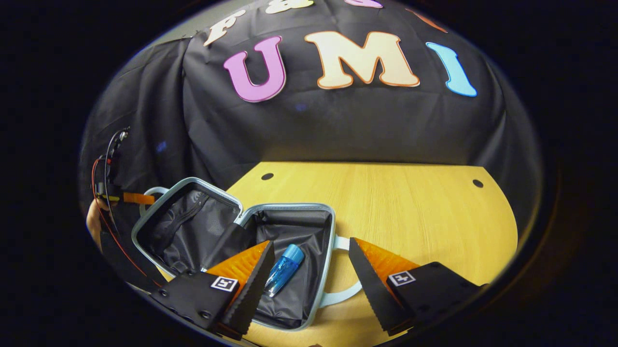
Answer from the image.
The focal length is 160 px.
Depth ordering question: the spot at pixel (210, 149) in front of the spot at pixel (400, 87) relative to the camera? Yes or no?
Answer: No.
Estimate how far from the lens the wooden table at (410, 217) is.
Answer: 34.0 cm.
Checking: how far is the wooden table at (410, 217) from the spot at pixel (295, 175)?
Answer: 43.7 cm.
I want the depth gap: how far behind the spot at pixel (245, 268) is the spot at pixel (380, 133)?
Answer: 42.8 cm.
The spot at pixel (295, 175) — depth?
Answer: 60.0 cm.
depth of the spot at pixel (428, 136)
Answer: 46.3 cm.
What's the straight distance from the spot at pixel (400, 87) over to the spot at pixel (210, 149)?
Answer: 97.3 cm.
I need to know if the spot at pixel (393, 145) is closer than 40 cm to the camera. Yes or no?
Answer: No.
